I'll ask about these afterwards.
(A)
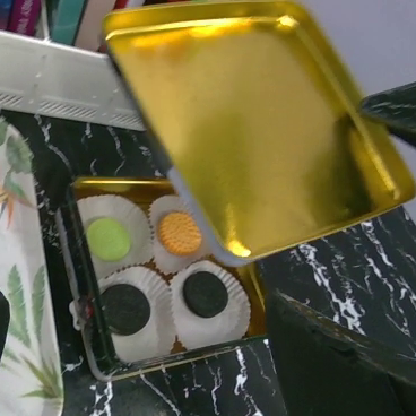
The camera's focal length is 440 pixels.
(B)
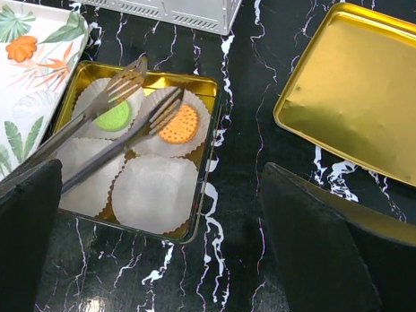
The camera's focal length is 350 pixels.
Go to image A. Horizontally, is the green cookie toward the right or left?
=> left
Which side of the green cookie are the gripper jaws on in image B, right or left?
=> right
